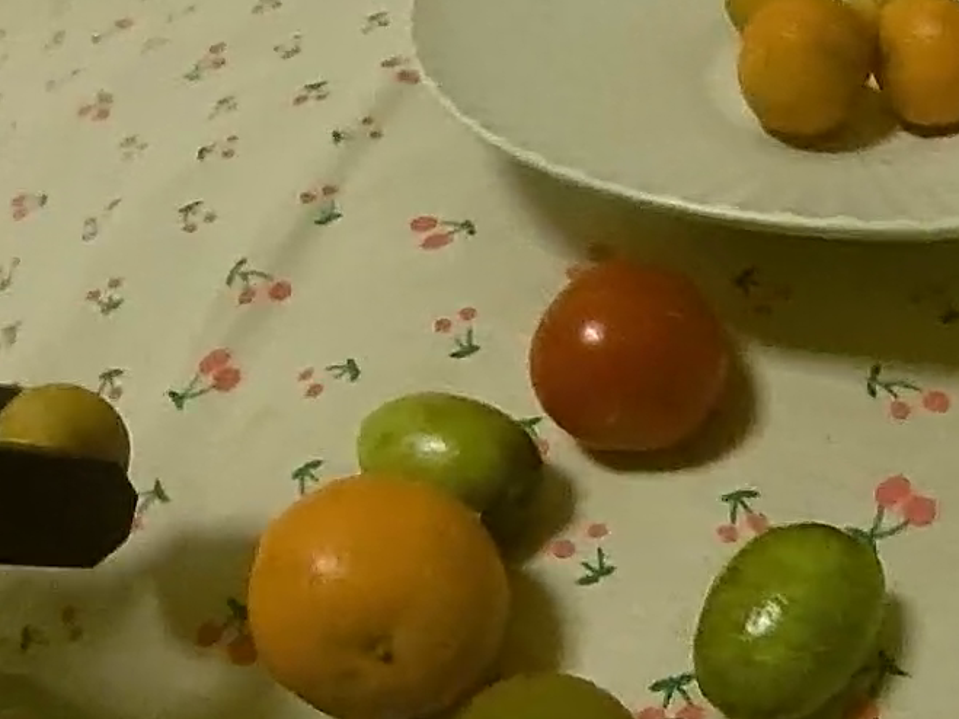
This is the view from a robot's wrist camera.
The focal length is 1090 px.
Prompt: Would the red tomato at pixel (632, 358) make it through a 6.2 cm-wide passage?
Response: yes

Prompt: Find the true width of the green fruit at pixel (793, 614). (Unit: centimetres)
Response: I'd estimate 3.5 cm.

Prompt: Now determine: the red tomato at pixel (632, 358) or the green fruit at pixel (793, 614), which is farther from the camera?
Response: The red tomato is deeper.

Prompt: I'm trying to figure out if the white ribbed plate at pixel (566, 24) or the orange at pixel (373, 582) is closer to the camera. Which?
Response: The orange is nearer.

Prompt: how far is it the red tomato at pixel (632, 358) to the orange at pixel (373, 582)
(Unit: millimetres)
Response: 65 mm

